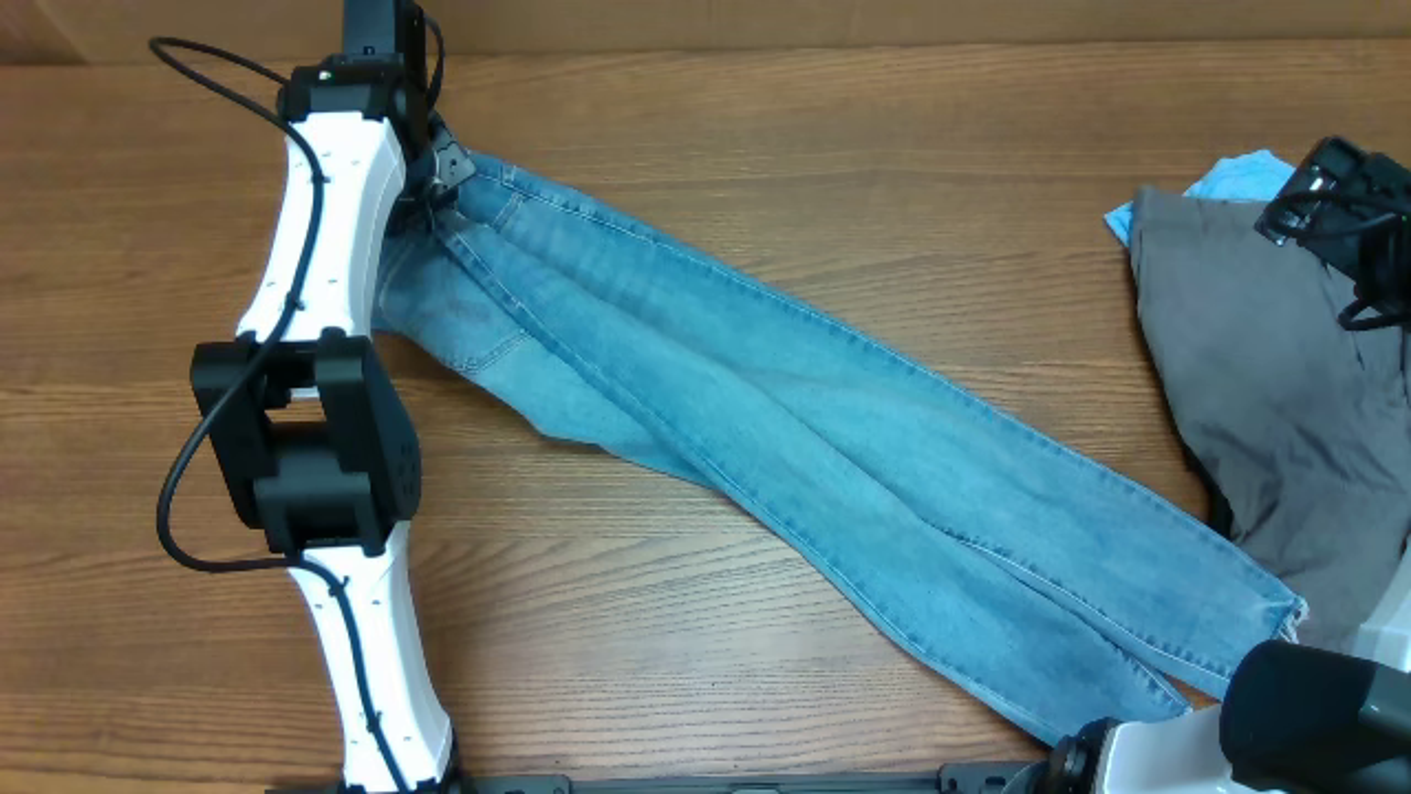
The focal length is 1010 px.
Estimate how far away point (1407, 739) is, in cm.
39.2
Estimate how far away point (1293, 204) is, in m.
0.61
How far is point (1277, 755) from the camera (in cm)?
44.3
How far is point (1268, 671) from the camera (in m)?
0.48
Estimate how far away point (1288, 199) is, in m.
0.61
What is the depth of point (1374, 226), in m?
0.57
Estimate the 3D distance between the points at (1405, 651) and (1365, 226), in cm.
28.9
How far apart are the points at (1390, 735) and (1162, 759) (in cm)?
22.9
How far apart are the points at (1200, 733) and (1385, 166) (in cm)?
34.4
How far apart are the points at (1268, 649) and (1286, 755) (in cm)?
6.0
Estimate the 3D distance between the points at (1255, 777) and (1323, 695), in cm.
7.7
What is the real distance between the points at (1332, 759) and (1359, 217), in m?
0.33
